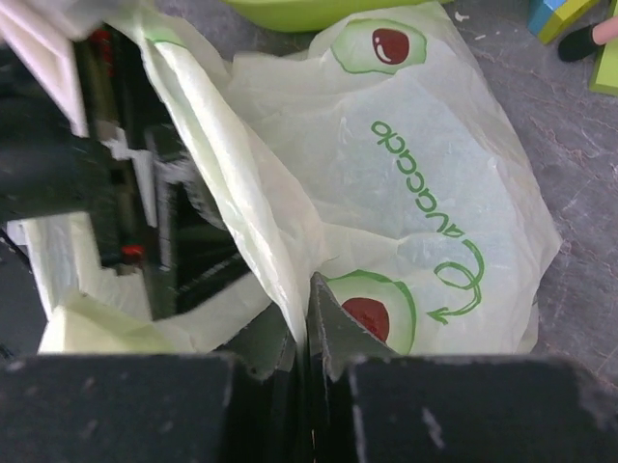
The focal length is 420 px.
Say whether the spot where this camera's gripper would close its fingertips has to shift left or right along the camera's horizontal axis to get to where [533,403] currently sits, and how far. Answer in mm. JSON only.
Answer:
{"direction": "right", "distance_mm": 18}

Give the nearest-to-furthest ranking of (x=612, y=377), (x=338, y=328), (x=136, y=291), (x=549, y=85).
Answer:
(x=338, y=328)
(x=136, y=291)
(x=612, y=377)
(x=549, y=85)

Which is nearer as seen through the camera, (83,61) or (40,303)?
(83,61)

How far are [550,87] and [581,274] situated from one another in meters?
0.138

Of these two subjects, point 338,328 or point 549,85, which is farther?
point 549,85

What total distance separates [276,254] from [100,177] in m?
0.086

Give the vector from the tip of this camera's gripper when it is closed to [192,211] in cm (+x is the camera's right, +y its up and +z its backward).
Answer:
(-4.3, 2.5, -1.0)

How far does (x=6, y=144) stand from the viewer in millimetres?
146

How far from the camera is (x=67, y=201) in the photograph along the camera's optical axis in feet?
0.536

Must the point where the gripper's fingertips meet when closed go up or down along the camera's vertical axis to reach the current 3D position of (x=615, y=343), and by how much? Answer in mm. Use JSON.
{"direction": "down", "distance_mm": 59}

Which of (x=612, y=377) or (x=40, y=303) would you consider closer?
(x=612, y=377)

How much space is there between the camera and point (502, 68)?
31.0 cm

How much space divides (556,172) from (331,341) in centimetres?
28.3

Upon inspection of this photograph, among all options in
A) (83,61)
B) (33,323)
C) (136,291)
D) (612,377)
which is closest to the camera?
(83,61)

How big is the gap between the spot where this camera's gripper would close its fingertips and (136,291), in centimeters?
9.8

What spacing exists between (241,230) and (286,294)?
2.2cm

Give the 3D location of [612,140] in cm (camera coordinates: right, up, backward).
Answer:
(21.6, 6.5, -29.5)

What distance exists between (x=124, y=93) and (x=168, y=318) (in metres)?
0.096

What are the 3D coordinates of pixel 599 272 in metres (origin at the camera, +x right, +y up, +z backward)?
(0.202, -0.029, -0.288)

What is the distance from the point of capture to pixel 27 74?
0.153m

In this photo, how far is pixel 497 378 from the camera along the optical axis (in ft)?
0.107

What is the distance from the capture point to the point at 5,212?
15.5 centimetres

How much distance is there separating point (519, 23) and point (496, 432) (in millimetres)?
360

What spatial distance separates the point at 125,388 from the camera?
3.2cm

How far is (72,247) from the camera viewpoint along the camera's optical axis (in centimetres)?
20.0

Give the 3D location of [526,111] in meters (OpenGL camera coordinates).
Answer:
(0.160, 0.088, -0.305)

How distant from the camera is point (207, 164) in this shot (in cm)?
11.5
